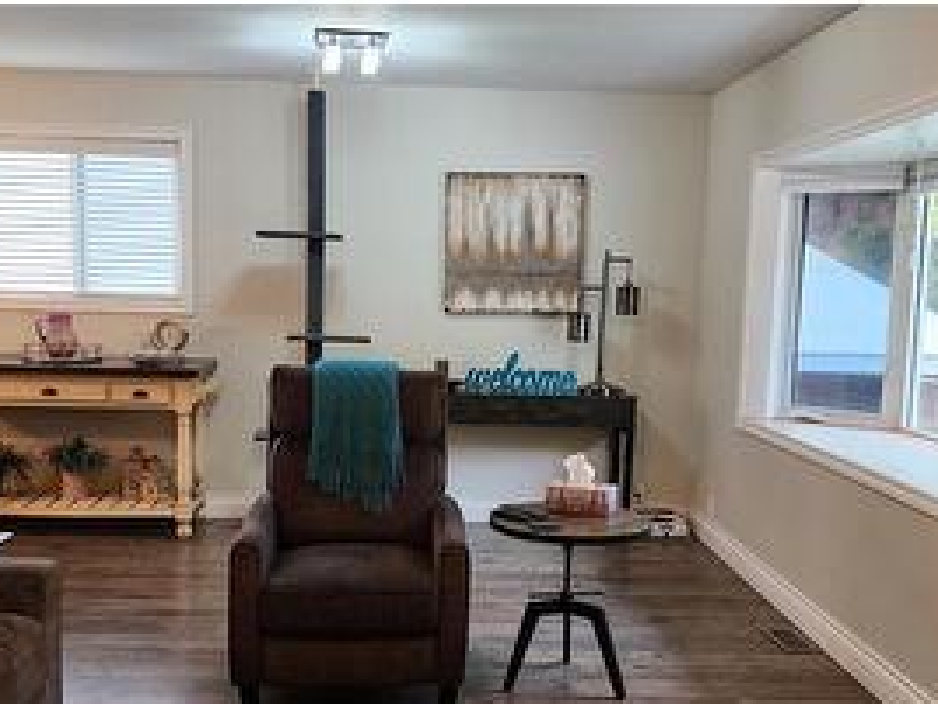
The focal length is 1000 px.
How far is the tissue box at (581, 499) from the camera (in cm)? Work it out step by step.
Edges: (545, 498), (617, 500)
Actual span: about 23.8 cm
Span in the image = sqrt((617 - 545)^2 + (500 - 498)^2) = 72 px
Depth = focal length * actual span / span in the image = 1000 * 23.8 / 72 = 330.6 cm
